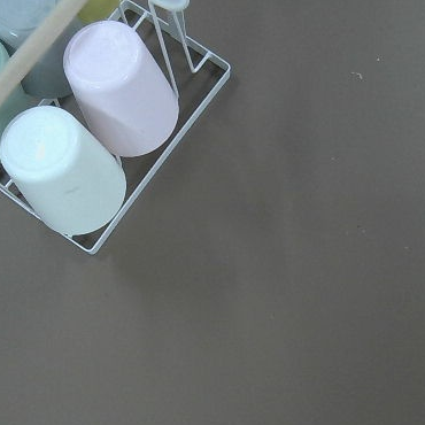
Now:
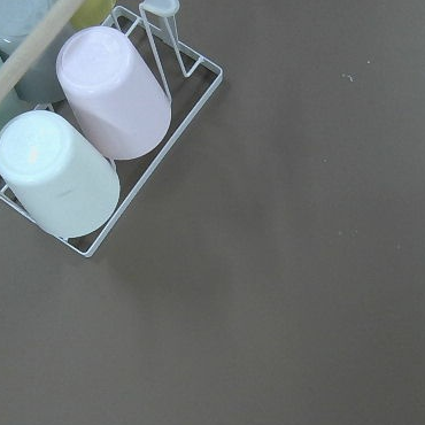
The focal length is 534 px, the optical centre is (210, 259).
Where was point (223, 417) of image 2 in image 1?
[227, 417]
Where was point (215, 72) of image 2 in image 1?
[223, 68]
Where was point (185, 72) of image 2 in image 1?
[192, 68]
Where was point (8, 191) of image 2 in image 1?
[12, 186]
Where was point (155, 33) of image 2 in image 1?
[164, 28]
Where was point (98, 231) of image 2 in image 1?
[103, 228]
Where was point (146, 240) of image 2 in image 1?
[151, 238]
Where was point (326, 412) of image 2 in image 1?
[331, 414]
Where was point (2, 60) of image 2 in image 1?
[9, 54]
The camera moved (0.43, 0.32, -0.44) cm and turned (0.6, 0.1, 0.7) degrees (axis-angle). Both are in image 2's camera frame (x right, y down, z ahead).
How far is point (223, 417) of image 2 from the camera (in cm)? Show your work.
Same point in image 1: (227, 417)
Lens distortion: small
Without the rotation = (227, 417) rotated by (-0.6, -0.1, -0.7) degrees = (228, 423)
Shift in y = 423 - 417 = 6 px, too small to triangulate
Estimated depth ≈ 47.4 cm
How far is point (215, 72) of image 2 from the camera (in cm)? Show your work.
Same point in image 1: (223, 68)
Lens distortion: small
Without the rotation = (223, 68) rotated by (-0.6, -0.1, -0.7) degrees = (220, 74)
Shift in x = 220 - 215 = 5 px, too small to triangulate
Estimated depth ≈ 53.4 cm
